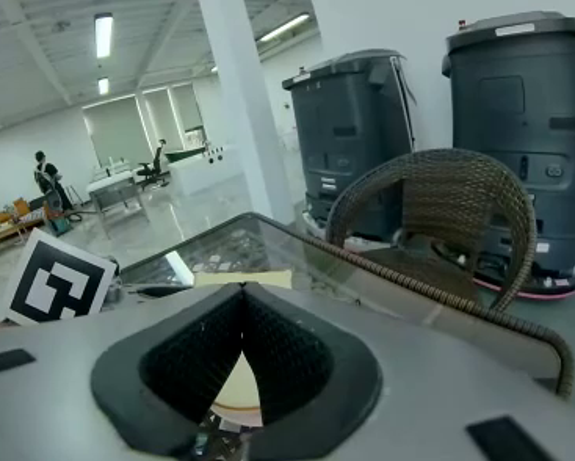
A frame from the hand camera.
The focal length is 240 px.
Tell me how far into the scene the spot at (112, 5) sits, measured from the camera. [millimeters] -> 1350 millimeters
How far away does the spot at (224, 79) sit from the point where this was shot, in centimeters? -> 131.2 centimeters
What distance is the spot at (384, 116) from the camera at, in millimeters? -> 1037 millimeters
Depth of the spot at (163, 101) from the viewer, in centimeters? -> 396.3 centimeters
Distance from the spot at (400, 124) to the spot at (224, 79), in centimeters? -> 112.4 centimeters
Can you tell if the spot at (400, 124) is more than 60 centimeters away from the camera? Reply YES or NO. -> YES
